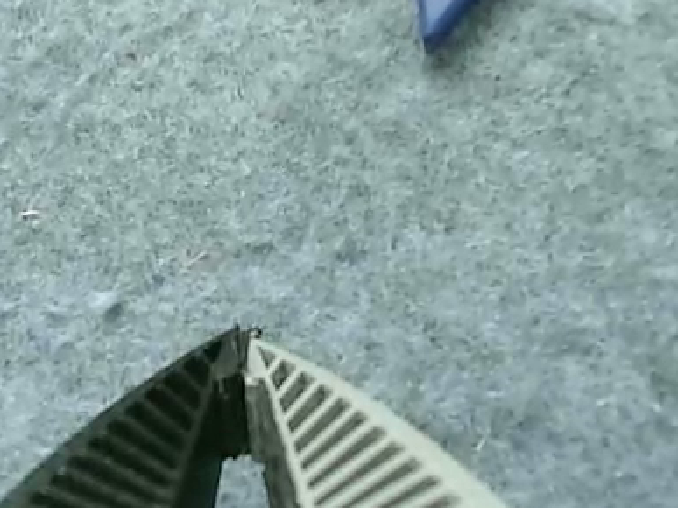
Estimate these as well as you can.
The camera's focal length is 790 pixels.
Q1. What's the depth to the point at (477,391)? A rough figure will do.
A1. It's roughly 0.13 m from the lens.

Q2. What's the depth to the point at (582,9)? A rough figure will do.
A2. It's roughly 0.14 m from the lens.

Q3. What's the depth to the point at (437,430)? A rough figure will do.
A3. It's roughly 0.14 m from the lens.

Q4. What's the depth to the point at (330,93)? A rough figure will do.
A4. It's roughly 0.14 m from the lens.

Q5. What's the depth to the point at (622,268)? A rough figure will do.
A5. It's roughly 0.13 m from the lens.

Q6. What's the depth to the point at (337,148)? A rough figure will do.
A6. It's roughly 0.14 m from the lens.

